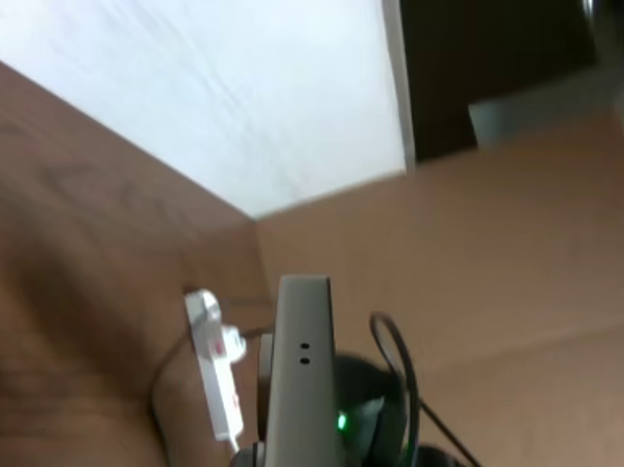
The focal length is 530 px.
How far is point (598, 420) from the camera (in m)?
0.975
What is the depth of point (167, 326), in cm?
68.7
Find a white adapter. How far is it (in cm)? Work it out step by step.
Pixel: (219, 346)
Endpoints: (207, 290), (239, 433)
Span in pixels = √((239 − 207)² + (433 − 290)²) = 147 px
Actual span ≈ 21.0 cm
Distance from the camera = focal length × actual span / span in pixels = 530 × 21.0 / 147 = 75.7 cm
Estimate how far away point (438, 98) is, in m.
1.096
